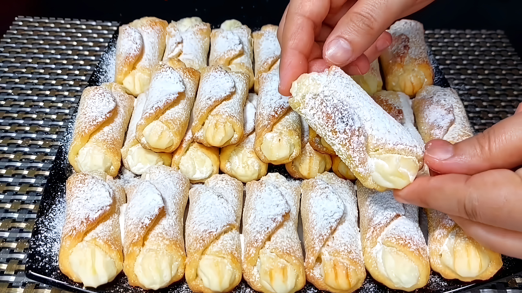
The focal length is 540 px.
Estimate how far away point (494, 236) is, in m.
0.268
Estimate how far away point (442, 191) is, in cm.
25.8
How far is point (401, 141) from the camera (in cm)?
27.4
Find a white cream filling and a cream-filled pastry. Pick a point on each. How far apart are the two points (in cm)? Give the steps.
White cream filling: at (392, 169), depth ≈ 27.3 cm
Cream-filled pastry: at (357, 129), depth ≈ 27.6 cm
Gap across the image ≈ 2.7 cm
Depth gap = 27.6 - 27.3 = 0.3 cm
Total distance = √(gap across the image² + depth gap²) = √(2.7² + 0.3²) = 2.7 cm
